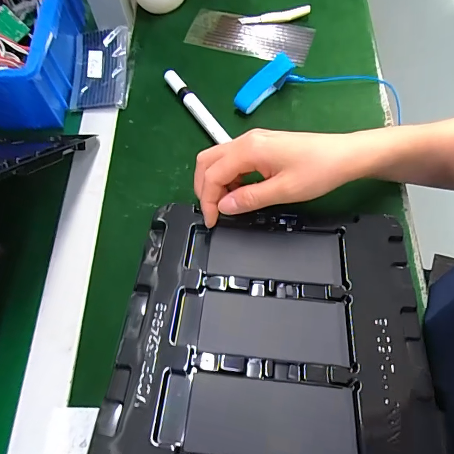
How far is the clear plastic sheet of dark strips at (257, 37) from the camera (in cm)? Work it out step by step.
Opposite edges: (189, 26), (310, 47)
Actual span ≈ 14.9 cm
Apparent span = √((310 − 189)² + (47 − 26)²) = 123 px
Focal length ≈ 370 px
Depth = focal length × actual span ÷ apparent span = 370 × 14.9 ÷ 123 = 44.8 cm
